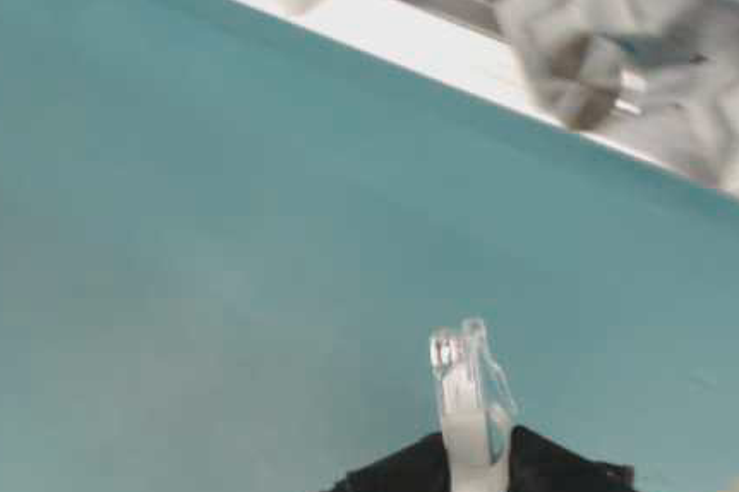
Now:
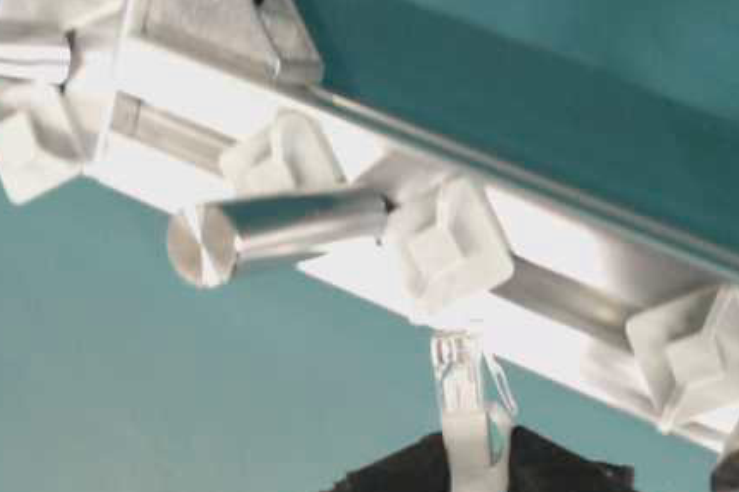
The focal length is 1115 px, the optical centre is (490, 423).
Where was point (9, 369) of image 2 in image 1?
out of view
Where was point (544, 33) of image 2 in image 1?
out of view
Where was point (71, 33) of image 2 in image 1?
out of view
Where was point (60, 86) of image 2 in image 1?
out of view
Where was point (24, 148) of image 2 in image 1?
out of view
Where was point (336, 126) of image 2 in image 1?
out of view
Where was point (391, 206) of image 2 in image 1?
out of view
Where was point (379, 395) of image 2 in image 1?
[285, 138]
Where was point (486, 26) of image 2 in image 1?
out of view
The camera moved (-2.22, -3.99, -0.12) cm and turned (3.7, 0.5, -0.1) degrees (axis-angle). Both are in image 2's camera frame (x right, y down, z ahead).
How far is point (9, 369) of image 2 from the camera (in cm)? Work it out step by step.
Same point in image 1: out of view, so can't triangulate
Estimated depth ≈ 27.7 cm
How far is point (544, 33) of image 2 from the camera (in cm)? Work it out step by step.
Same point in image 1: out of view, so can't triangulate
Estimated depth ≈ 21.4 cm
